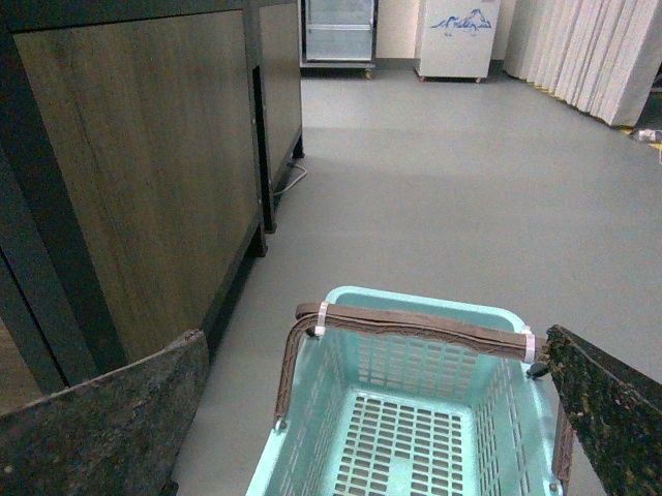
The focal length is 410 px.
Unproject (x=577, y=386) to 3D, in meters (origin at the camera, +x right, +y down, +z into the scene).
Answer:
(0.055, 0.030, 0.091)

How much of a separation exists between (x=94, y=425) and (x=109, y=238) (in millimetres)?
401

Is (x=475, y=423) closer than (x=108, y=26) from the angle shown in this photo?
No

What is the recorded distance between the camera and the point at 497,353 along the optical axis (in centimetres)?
39.4

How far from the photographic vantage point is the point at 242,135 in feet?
2.944

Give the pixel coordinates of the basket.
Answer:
(414, 306)

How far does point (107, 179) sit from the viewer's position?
0.411 meters

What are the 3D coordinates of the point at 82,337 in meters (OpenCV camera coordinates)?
(-0.230, 0.078, 0.380)

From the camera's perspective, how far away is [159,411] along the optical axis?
3.25 inches

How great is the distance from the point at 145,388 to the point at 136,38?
495mm

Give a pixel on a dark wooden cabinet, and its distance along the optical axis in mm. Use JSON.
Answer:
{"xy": [133, 155], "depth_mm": 462}

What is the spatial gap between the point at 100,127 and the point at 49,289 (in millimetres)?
161

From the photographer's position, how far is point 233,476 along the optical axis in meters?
0.594

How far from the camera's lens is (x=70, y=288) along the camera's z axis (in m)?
0.361

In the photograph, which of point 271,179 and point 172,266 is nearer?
point 172,266

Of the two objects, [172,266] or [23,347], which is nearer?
[23,347]

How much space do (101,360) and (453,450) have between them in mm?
506

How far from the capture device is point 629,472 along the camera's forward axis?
7.6 centimetres

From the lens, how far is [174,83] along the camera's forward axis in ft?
1.826
